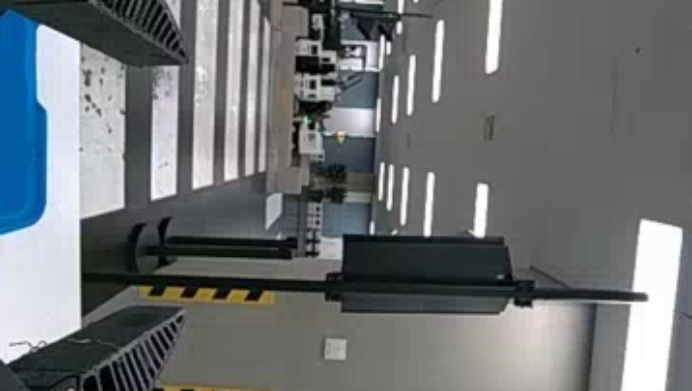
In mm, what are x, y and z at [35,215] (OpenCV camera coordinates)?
(-307, 20, 407)

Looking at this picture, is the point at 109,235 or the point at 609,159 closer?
the point at 109,235

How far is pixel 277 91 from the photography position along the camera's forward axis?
23.117 feet

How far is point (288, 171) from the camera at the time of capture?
7.106 metres

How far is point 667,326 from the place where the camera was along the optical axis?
6.339ft

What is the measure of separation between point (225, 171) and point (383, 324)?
2.440 m

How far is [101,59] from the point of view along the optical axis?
6.252ft

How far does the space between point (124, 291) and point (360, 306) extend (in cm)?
133.2

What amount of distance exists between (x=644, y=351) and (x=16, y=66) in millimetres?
2605

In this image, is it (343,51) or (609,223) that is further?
(343,51)

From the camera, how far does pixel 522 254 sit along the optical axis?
11.444ft

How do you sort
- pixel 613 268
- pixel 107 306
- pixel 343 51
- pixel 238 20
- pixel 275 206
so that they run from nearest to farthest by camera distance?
pixel 107 306
pixel 613 268
pixel 238 20
pixel 275 206
pixel 343 51

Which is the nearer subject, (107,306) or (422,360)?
(107,306)

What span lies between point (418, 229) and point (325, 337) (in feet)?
16.205

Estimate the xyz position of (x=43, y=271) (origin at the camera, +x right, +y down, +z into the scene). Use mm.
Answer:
(-390, 99, 532)

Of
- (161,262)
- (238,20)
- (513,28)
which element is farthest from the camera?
(238,20)

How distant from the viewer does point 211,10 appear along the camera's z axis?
3.453m

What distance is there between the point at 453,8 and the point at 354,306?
17.874 feet

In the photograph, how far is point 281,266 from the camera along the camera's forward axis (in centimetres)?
287.0

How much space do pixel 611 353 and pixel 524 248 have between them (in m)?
1.200

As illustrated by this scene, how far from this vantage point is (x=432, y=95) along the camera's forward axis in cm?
691.2

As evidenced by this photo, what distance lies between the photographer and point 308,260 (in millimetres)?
3039

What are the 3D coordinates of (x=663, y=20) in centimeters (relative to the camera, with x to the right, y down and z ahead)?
(155.5, -85.8, 202.7)
